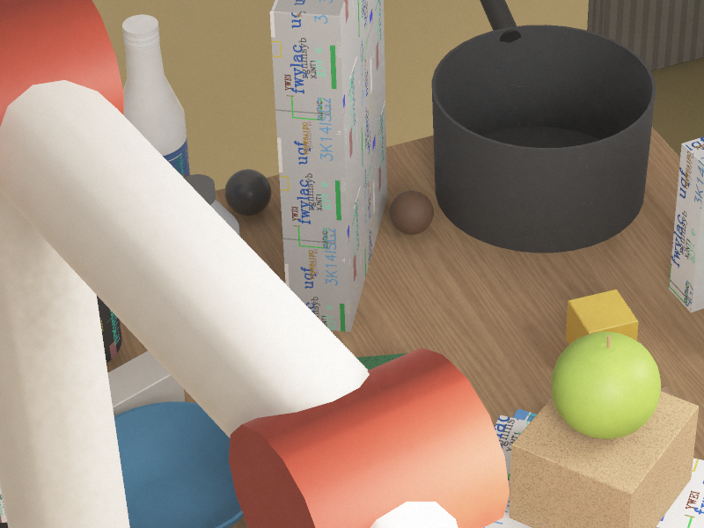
From the lens, the box @ (602, 470) is about 146 cm away.
Between the spot at (587, 513) and the pot @ (541, 110), the greater distance from the camera belongs to the pot @ (541, 110).
Measured from the camera, the ball @ (247, 192) is 190 cm away.
Measured from the camera, the spot at (179, 120) is 180 cm away.
The Euclidean distance from the pot @ (541, 110) to the ball @ (247, 192) measures 31 cm.
From the lens, the spot at (460, 288) is about 184 cm away.
The nearer to the camera, of the spot at (219, 492) and the spot at (72, 43), is the spot at (72, 43).
